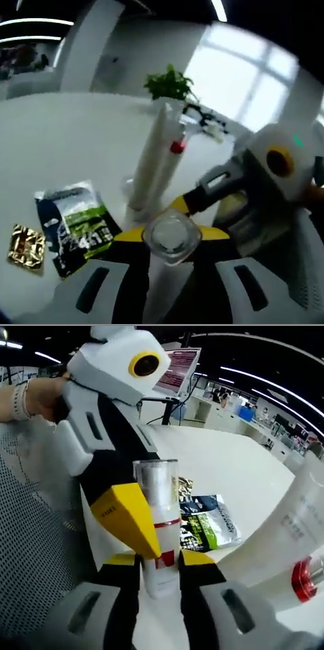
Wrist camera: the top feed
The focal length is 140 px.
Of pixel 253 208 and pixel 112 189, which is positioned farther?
pixel 112 189

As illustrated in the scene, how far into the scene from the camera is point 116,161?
13.29 inches

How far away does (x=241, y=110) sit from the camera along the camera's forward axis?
1820 millimetres

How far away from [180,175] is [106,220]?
0.785 ft

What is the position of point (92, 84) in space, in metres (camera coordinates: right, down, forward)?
(-1.625, -1.815, 2.727)

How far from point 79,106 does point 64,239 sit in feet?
2.13

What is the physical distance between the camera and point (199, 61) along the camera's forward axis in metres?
1.84

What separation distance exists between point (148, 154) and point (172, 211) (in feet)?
0.27

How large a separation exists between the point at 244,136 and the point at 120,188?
2.16 meters

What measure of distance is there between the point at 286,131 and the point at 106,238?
0.763ft

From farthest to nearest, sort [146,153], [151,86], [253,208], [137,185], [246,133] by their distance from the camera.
1. [246,133]
2. [151,86]
3. [137,185]
4. [146,153]
5. [253,208]

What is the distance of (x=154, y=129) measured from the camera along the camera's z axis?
137mm

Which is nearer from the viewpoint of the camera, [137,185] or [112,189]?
[137,185]

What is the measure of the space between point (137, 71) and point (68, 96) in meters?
2.05

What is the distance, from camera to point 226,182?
0.14m

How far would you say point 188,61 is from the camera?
6.305ft

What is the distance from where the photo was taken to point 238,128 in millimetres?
1922

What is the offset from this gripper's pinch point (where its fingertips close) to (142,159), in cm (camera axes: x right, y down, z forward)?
(-2.3, -5.7, 3.8)

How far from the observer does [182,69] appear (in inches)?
78.79

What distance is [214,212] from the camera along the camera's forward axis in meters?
0.30

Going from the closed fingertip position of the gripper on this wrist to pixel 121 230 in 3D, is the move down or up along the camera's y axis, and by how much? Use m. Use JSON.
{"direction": "down", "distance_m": 0.047}

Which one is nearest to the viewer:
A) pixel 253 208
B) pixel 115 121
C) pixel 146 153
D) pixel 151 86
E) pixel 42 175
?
pixel 253 208

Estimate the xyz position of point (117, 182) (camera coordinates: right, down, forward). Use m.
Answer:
(-0.090, 0.041, 0.277)

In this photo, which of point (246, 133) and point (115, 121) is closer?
point (115, 121)

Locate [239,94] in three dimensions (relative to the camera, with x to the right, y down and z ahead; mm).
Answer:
(1158, -1020, 1757)

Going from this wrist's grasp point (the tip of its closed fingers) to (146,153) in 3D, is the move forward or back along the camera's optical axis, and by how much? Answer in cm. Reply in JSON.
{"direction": "forward", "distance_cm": 3.0}

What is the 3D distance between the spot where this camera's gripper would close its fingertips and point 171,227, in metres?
0.05
